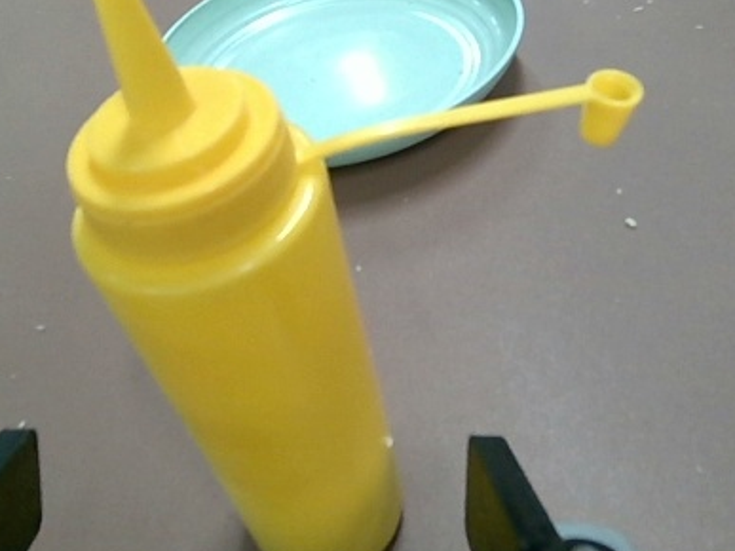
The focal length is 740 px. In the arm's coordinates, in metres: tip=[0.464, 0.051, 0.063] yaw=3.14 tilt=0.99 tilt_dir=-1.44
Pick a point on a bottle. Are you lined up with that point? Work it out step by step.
Bottle: at (228, 312)
Spot straight below the gripper: (260, 451)
Error right in the image ≈ 0.009 m, ignoring height (the point only appears left of the landing spot because of the viewpoint)
Error up in the image ≈ -0.007 m, ignoring height (the point only appears above the landing spot because of the viewpoint)
Image right, in the arm's axes = (cos(yaw), sin(yaw)) = (cos(3.14), sin(3.14)) = (-1.000, 0.002)
Image up, in the arm's axes = (-sin(yaw), cos(yaw)) = (-0.002, -1.000)
Move = error right × image right + error up × image up = 0.009 × (-1.000, 0.002) + (-0.007) × (-0.002, -1.000) = (-0.009, 0.007) m
Goal = tip + move = (0.464, 0.051) + (-0.009, 0.007) = (0.455, 0.058) m
Length of the move = √((-0.009)² + 0.007²) = 0.011 m
Lined up (within 0.02 m)? 0.011 < 0.02, so yes
